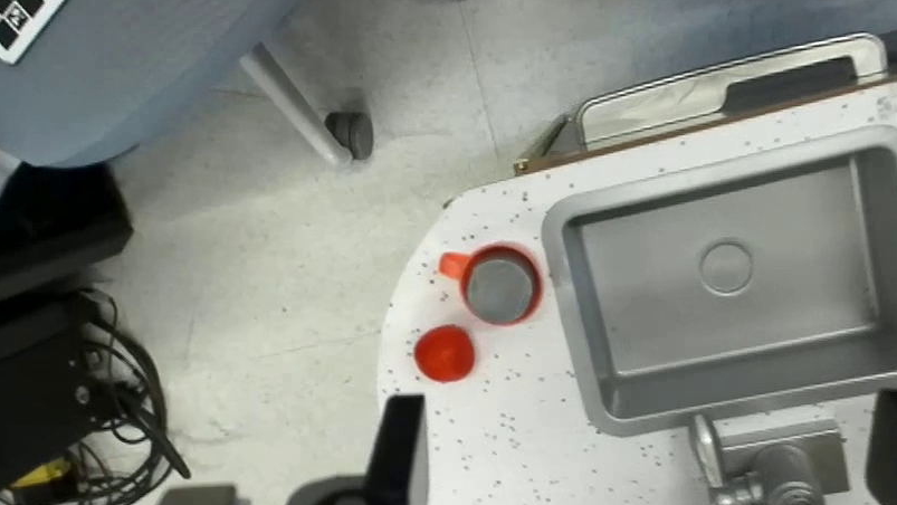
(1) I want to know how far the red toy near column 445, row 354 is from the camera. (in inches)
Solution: ~23.3 in
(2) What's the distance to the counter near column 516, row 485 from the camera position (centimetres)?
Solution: ~65.0 cm
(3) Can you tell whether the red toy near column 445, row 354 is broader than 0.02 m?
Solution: yes
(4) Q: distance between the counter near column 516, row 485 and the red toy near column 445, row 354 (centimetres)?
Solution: ~13.1 cm
